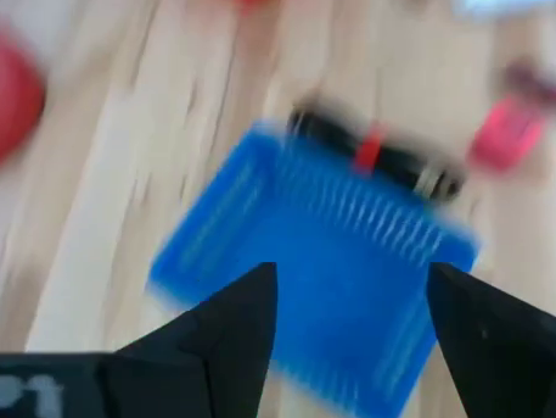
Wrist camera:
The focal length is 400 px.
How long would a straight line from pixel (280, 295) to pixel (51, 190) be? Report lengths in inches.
7.5 in.
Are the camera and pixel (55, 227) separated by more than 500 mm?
Nope.
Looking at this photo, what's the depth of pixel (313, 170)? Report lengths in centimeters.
24.9 cm.
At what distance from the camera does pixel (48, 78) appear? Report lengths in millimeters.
348 mm.
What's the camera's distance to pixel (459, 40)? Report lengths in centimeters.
32.3 cm.
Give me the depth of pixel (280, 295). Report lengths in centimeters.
27.0 cm.
